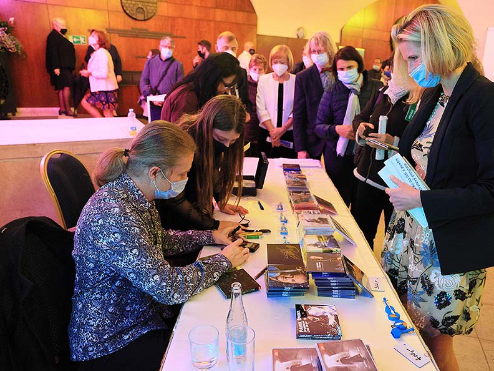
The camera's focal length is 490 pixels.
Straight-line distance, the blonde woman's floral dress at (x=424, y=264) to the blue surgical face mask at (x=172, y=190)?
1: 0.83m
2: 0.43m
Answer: 1
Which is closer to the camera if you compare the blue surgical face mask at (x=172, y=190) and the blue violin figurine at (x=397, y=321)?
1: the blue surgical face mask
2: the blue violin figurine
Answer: 2
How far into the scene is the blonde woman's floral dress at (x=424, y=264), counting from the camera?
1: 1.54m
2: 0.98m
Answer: 1
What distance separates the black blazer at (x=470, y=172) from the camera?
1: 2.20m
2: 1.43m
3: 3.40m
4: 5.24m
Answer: 2
